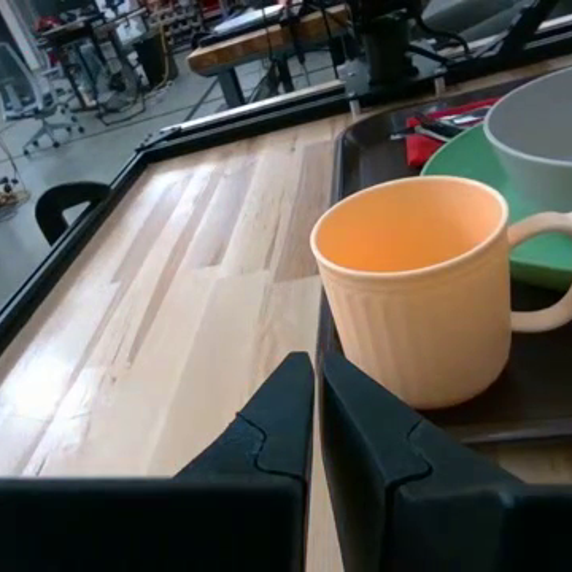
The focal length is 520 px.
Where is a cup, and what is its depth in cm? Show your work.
Pixel: (413, 240)
Edges: (432, 177), (494, 380)
Apparent size = √((494 - 432)² + (380 - 177)²) = 212 px
Actual size ≈ 10.5 cm
Distance = focal length × actual size / apparent size = 520 × 10.5 / 212 = 25.8 cm
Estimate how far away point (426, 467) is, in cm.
6.1
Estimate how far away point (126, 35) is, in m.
4.867
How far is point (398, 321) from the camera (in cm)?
22.0
